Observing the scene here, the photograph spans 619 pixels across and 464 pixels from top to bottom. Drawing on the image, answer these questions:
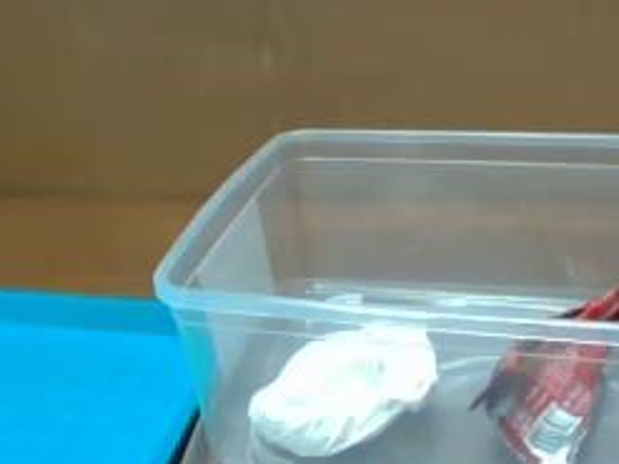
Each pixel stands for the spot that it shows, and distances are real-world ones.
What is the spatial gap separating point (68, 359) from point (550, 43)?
1.242 feet

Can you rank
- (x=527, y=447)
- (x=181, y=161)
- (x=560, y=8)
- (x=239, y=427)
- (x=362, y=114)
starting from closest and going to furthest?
(x=527, y=447) < (x=239, y=427) < (x=560, y=8) < (x=362, y=114) < (x=181, y=161)

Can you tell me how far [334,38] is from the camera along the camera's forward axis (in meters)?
0.589

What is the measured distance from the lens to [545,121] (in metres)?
0.588

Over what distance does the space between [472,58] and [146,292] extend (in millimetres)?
279

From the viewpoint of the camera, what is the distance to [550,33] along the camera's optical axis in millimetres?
559

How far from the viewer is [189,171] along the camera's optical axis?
2.169 feet

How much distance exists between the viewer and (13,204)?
27.33 inches

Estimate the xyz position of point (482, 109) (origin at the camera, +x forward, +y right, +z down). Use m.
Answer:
(0.592, 0.127, -0.090)

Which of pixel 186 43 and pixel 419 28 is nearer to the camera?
pixel 419 28

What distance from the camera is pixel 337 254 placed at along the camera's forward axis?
0.489 meters

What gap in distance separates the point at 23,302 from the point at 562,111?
389mm

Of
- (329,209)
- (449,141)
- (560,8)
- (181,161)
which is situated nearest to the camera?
(449,141)

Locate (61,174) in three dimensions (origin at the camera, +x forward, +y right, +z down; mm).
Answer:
(686, -208, -49)

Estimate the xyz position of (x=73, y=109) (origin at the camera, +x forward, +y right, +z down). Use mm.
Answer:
(656, -189, -99)

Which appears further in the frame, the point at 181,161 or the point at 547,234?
the point at 181,161

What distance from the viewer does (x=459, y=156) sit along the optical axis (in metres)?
0.445

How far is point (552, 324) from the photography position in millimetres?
275

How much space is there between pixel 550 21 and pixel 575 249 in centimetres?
18.7

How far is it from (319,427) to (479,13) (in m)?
0.336

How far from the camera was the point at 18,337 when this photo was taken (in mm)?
491

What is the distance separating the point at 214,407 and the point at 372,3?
0.329 metres

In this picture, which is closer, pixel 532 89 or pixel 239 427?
pixel 239 427
